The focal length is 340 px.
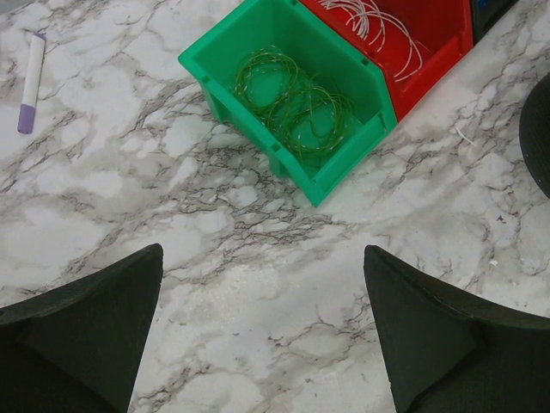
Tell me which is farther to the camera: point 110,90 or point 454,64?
point 110,90

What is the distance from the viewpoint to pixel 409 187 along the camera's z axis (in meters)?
0.356

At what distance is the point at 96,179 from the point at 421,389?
1.216 feet

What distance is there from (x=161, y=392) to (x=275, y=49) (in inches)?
14.84

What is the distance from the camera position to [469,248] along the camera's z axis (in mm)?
343

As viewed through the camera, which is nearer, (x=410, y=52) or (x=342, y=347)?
(x=342, y=347)

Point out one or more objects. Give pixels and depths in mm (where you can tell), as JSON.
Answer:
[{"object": "table", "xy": [216, 285], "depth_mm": 341}, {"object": "green bin", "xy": [320, 182], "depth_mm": 315}, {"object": "green cables", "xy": [296, 103]}]

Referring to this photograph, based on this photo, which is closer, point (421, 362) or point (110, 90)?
point (421, 362)

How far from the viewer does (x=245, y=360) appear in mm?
326

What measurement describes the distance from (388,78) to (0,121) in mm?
424

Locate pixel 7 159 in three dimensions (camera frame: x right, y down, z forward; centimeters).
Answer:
(-30.1, -5.7, 37.1)

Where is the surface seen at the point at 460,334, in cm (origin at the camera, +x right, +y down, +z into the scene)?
(3.9, 2.6, 7.2)

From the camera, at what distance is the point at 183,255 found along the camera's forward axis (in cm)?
34.7

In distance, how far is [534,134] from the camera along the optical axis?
1.152 feet

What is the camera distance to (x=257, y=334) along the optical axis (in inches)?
13.02

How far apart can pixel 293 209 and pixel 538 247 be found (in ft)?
0.834

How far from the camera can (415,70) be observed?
37.5 centimetres

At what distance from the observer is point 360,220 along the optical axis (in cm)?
35.0
